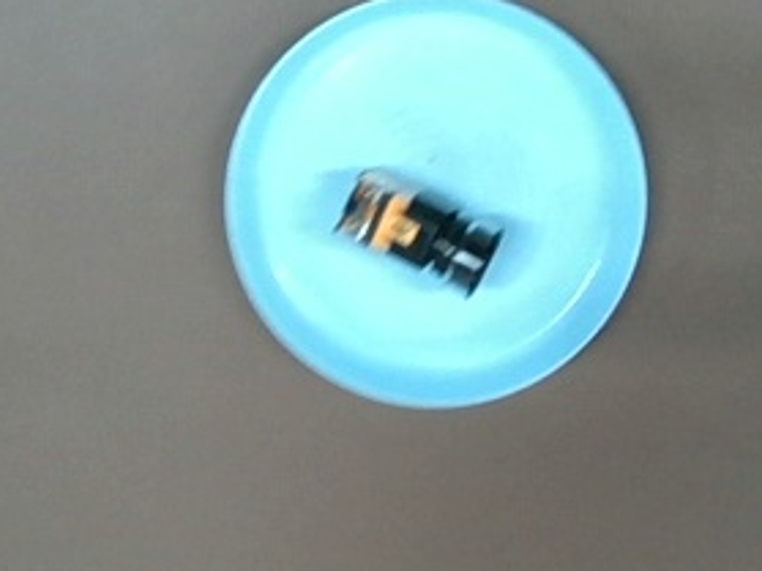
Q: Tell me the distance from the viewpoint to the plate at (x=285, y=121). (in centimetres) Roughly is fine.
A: 47cm
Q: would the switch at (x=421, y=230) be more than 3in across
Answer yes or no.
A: No
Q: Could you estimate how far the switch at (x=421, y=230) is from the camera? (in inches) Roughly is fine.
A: 18in
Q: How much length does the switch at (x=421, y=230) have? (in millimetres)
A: 66mm
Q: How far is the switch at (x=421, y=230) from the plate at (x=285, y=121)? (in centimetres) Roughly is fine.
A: 8cm
